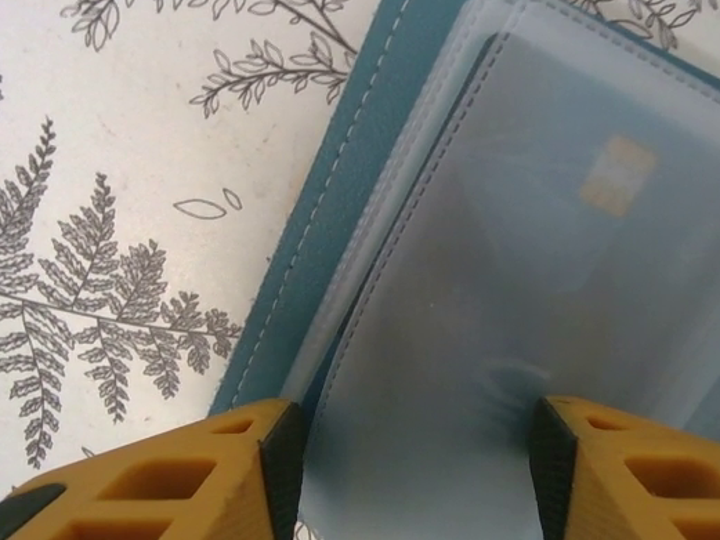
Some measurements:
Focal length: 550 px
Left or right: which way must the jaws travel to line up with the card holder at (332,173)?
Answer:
Left.
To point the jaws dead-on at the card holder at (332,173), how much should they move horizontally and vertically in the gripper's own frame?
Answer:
15 mm to the left, 39 mm up.
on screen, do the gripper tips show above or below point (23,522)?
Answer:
Above.
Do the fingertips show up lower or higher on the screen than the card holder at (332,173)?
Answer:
Lower.
